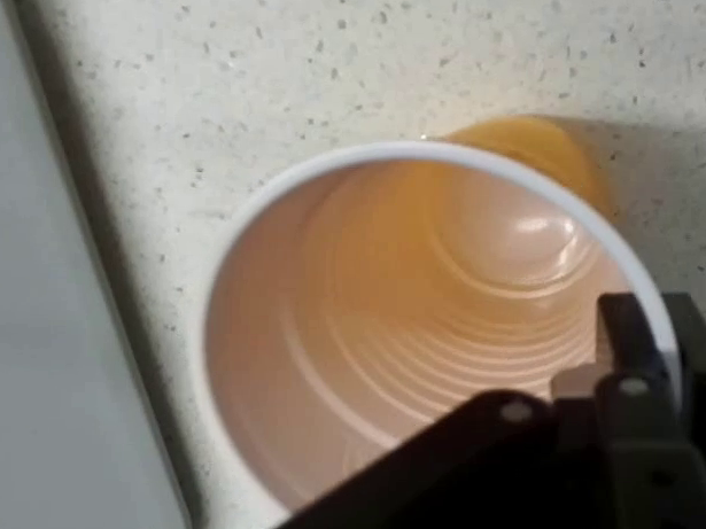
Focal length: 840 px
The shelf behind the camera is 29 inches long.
Q: Please identify which of point 501,26 and point 254,438 is nearest the camera.
A: Comparing how far point 501,26 and point 254,438 are from the camera, the nearer is point 254,438.
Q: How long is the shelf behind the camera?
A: The shelf behind the camera is 29 inches long.
Q: camera to point 646,95 distance pls
A: From the viewpoint of this photo, point 646,95 is 0.230 m away.
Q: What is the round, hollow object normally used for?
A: It is normally used for holding drinks.
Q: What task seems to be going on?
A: The gripper seems to be picking up or moving a cup by its rim.
Q: What's the distance from my viewpoint to point 281,53?
A: From the viewpoint of this photo, point 281,53 is 0.244 m away.
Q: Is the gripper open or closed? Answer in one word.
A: Closed
Q: Depth to the orange cup at 397,316, please.
A: The range from the camera to the orange cup at 397,316 is 0.208 m.
